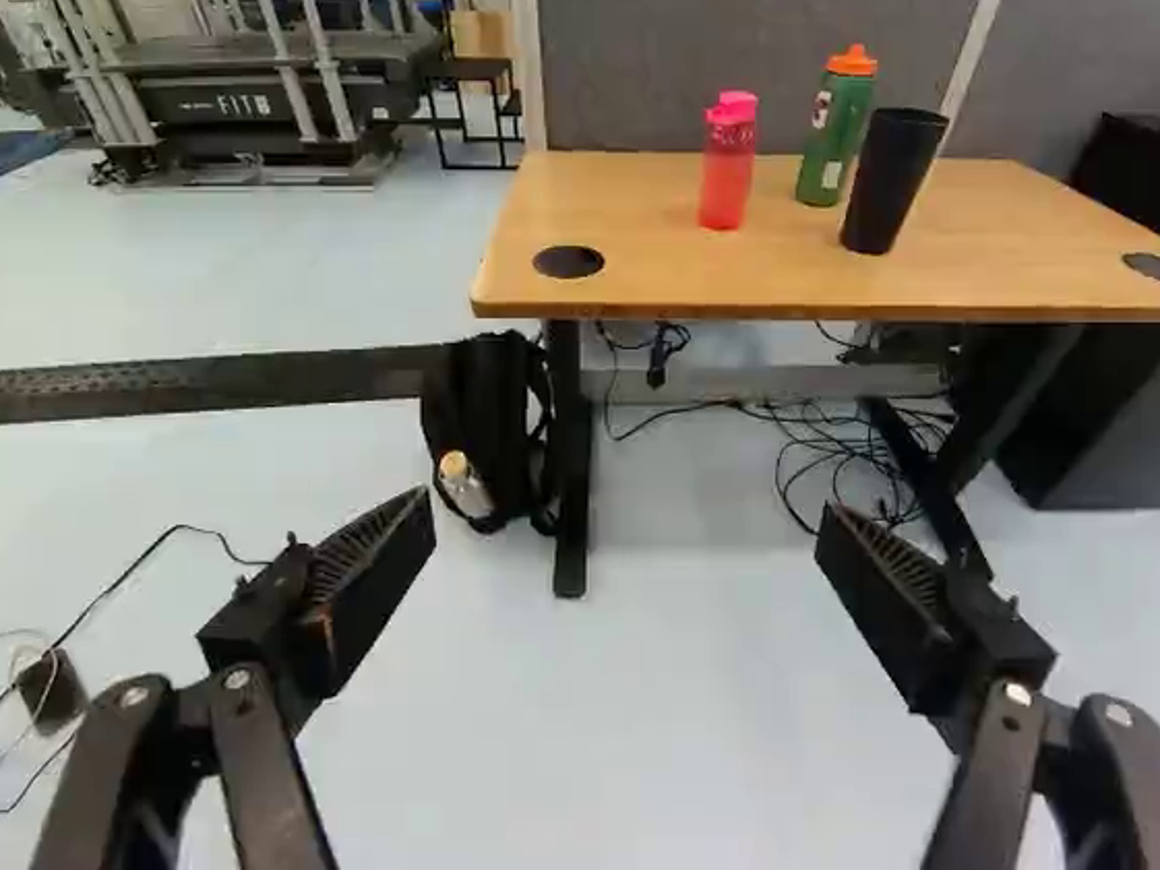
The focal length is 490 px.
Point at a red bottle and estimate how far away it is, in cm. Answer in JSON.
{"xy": [728, 168], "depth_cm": 67.6}
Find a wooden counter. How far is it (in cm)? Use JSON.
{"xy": [668, 273], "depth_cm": 62.4}
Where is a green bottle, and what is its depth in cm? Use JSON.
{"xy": [832, 145], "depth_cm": 74.8}
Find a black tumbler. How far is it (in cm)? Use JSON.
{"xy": [894, 182], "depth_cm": 61.0}
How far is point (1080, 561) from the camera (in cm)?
106.4
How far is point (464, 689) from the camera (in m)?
0.879
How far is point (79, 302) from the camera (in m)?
1.838
